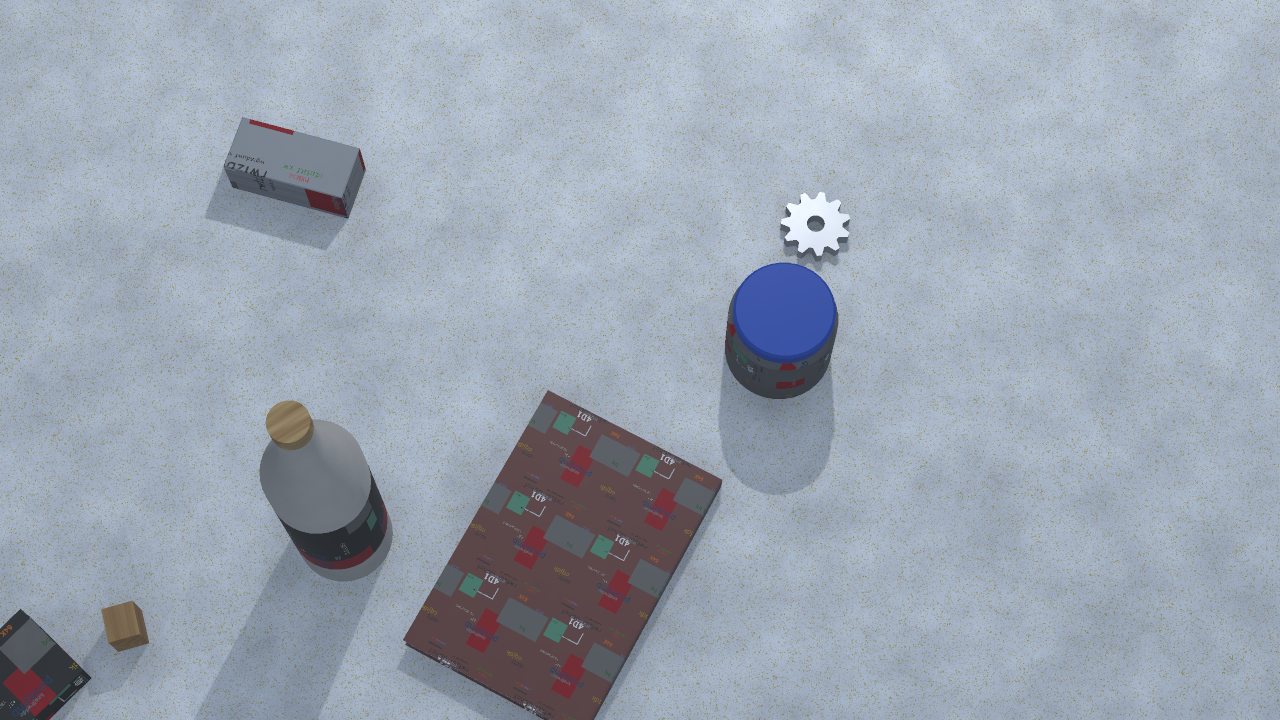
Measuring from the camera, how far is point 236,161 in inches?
71.81

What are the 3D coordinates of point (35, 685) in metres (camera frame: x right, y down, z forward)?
(-0.463, 0.249, 1.696)

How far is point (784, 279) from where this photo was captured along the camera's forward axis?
1.732 m

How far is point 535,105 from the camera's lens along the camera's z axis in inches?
74.40

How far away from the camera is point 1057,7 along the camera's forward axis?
6.298 feet

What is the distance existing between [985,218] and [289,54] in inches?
24.06

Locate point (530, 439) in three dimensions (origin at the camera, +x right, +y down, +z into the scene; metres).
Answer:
(-0.088, 0.064, 1.772)

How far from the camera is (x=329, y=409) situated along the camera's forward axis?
1.801 meters

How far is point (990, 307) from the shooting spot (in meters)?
1.829

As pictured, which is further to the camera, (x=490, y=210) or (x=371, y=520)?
(x=490, y=210)

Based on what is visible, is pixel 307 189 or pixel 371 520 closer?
pixel 371 520

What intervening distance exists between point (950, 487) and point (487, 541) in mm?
374

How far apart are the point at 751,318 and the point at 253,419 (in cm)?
41.6

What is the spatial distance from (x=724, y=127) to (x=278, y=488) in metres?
0.541

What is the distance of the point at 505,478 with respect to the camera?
69.36 inches

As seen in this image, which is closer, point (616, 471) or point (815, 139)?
point (616, 471)

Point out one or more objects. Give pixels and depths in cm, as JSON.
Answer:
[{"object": "block", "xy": [125, 626], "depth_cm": 170.7}, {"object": "box", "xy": [295, 167], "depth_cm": 182.2}]

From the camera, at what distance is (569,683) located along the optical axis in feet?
5.603
